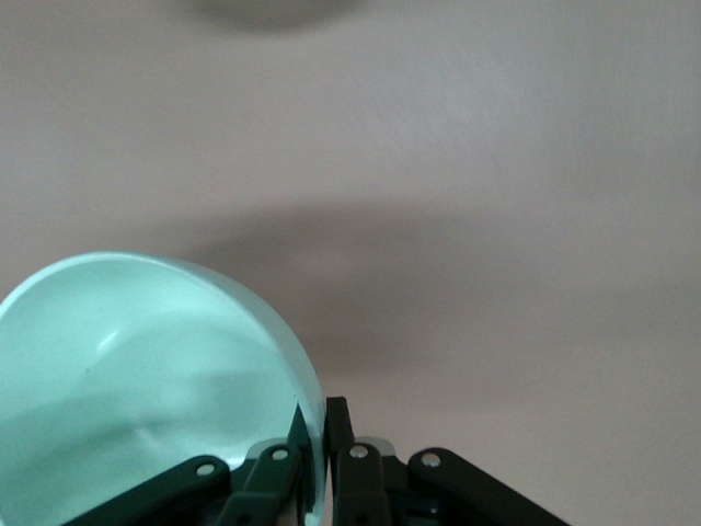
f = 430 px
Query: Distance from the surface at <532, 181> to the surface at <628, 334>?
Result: Looks like 4.5 inches.
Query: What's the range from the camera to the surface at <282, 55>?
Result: Approximately 9.5 inches.
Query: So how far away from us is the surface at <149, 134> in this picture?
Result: I'd say 10.1 inches.
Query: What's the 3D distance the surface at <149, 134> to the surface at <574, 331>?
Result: Best guess: 11.4 inches.
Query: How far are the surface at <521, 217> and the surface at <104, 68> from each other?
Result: Straight line: 10.4 inches.
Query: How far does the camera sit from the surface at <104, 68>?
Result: Maybe 9.8 inches.
